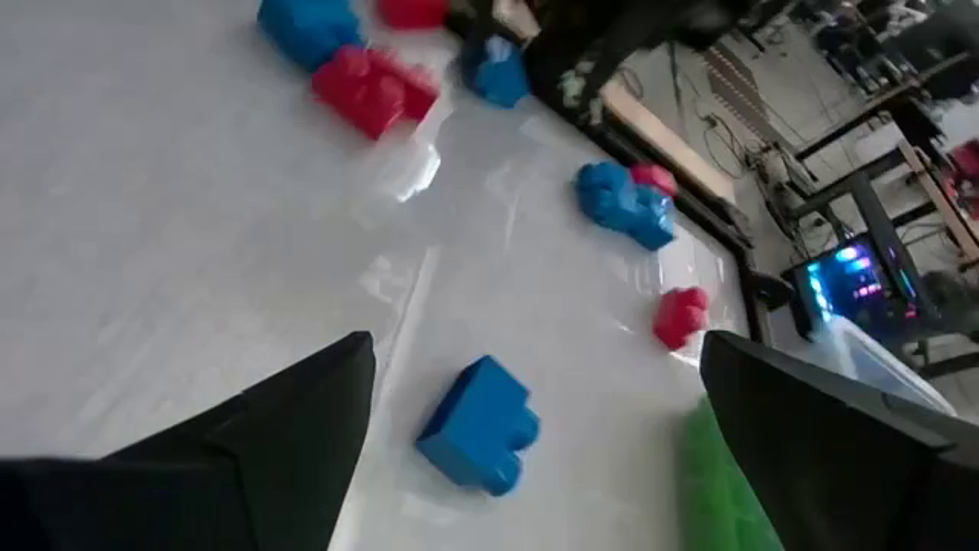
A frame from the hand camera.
Compared with the red block at 681,314, the blue block at 484,426 sits to the left in the photo.
For the red block at 681,314 versus the blue block at 484,426 in the camera frame, the vertical direction is up.
Compared with the red block at 681,314, the blue block at 484,426 is, in distance from the camera, closer.
